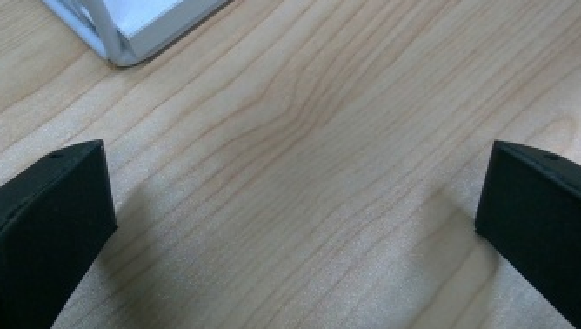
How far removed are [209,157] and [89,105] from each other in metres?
0.05

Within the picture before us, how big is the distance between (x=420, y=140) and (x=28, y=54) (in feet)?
0.47

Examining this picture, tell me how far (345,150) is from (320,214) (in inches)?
0.88

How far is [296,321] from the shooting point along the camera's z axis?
0.10 m

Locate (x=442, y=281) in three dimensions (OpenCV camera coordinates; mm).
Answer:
(42, 32, 108)

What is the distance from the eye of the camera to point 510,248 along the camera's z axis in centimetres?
8.6

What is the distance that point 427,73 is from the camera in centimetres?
13.3

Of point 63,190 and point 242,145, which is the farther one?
point 242,145

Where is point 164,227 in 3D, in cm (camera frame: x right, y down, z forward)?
(-3.7, 1.8, 10.9)

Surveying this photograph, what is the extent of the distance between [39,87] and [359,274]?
0.12 m

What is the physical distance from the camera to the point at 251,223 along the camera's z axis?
0.11 m

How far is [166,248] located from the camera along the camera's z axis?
0.349 ft

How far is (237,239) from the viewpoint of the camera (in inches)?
4.27

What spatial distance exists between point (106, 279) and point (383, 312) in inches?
3.00

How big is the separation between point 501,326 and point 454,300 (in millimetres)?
13

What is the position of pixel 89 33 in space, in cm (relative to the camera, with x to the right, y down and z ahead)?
(-7.3, -4.7, 13.0)

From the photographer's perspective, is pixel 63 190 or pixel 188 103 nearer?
pixel 63 190

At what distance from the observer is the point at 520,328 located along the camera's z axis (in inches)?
4.11

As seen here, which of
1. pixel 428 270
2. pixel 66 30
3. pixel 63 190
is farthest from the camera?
pixel 66 30

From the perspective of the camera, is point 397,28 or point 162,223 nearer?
point 162,223

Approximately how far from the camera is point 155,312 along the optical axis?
10.0 centimetres

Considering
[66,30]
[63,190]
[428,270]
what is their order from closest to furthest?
1. [63,190]
2. [428,270]
3. [66,30]

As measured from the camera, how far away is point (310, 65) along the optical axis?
0.13 m
